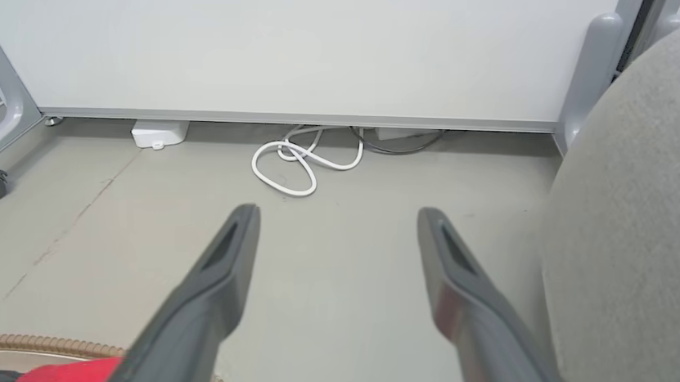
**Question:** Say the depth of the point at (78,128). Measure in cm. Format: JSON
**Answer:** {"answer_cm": 83.4}

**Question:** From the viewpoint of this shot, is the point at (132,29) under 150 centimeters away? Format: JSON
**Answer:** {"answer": true}

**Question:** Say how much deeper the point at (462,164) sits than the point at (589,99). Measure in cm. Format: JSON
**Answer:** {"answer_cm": 10.6}

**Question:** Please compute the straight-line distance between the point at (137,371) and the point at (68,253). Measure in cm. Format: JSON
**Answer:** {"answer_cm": 63.4}

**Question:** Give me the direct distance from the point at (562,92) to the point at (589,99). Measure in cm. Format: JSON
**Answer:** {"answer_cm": 3.7}

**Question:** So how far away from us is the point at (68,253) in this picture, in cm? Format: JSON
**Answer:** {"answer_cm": 57.6}

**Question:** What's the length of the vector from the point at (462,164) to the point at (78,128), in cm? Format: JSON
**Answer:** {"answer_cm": 77.7}

